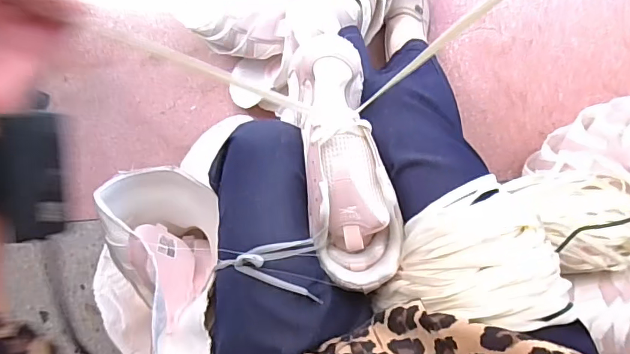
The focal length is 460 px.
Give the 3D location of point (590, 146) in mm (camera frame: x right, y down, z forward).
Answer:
(424, -48, 709)

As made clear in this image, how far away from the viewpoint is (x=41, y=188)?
25.1cm

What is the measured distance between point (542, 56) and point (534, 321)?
2.163 ft

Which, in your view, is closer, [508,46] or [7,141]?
[7,141]

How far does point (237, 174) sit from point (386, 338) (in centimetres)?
21.1

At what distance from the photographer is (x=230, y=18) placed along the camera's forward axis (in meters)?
0.819

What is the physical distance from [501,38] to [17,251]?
3.372 ft

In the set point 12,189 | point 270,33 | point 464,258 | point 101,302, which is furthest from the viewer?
point 270,33

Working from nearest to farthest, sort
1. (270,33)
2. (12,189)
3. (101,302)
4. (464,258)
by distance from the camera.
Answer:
(12,189) < (464,258) < (101,302) < (270,33)

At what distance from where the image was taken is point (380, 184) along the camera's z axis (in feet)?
1.380

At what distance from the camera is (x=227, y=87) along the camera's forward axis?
926 millimetres

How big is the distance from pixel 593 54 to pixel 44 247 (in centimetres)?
112.7

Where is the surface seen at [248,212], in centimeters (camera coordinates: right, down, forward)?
(-6.4, 3.4, 44.0)

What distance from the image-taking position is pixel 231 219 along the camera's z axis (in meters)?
0.454

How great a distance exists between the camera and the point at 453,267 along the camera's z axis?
400 millimetres

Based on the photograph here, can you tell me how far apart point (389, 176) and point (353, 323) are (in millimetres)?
148

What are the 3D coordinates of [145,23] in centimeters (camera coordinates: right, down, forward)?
(-35.3, -32.0, 95.8)

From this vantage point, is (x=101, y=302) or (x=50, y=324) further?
(x=50, y=324)

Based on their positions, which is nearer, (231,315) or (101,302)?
(231,315)

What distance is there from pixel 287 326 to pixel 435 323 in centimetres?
14.1

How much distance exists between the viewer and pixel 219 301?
0.437 meters

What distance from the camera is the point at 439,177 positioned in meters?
0.423

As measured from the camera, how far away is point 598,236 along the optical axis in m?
0.642
